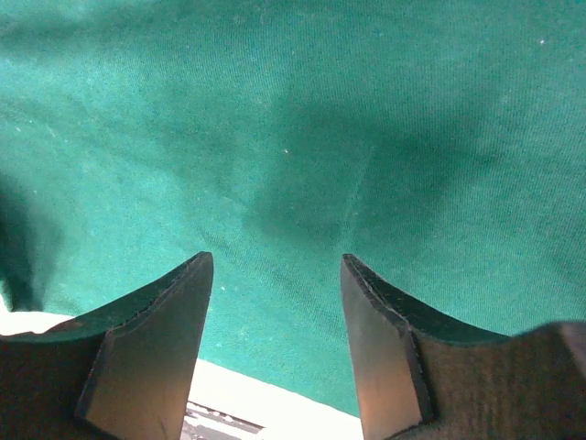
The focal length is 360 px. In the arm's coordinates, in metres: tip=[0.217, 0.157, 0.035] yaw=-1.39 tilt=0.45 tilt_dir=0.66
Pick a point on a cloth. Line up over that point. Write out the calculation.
Cloth: at (302, 119)
Spot straight below the gripper: (286, 240)
Offset right in the picture ≈ 0.007 m
Offset up in the picture ≈ 0.056 m
Picture right, in the arm's axes = (cos(yaw), sin(yaw)) = (cos(-1.39), sin(-1.39)) = (0.180, -0.984)
Picture up, in the arm's axes = (-sin(yaw), cos(yaw)) = (0.984, 0.180)
Move = offset right * picture right + offset up * picture up = 0.007 * (0.180, -0.984) + 0.056 * (0.984, 0.180) = (0.056, 0.003) m
Target = tip + move = (0.217, 0.157) + (0.056, 0.003) = (0.273, 0.160) m
Length of the move = sqrt(0.056^2 + 0.003^2) = 0.056 m
Lined up before moving (within 0.02 m)? 0.056 >= 0.02, so no
